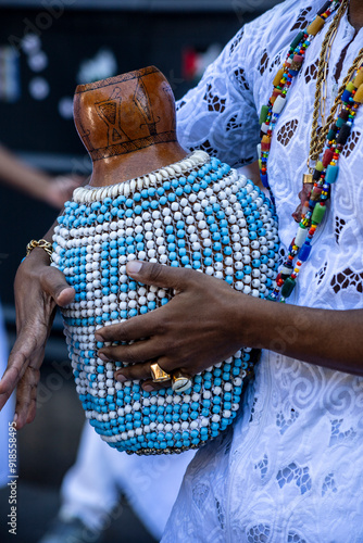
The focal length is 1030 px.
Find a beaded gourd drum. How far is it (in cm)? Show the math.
Location: (163, 235)
Endpoints: (140, 453), (163, 78)
Size in pixels = √((163 − 140)² + (453 − 78)²) = 376 px
Physical size ≈ 41.0 cm
Depth = focal length × physical size / size in pixels = 1030 × 41.0 / 376 = 112.3 cm
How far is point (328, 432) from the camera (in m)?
1.093
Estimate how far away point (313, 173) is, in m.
1.131
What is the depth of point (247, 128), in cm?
135.5
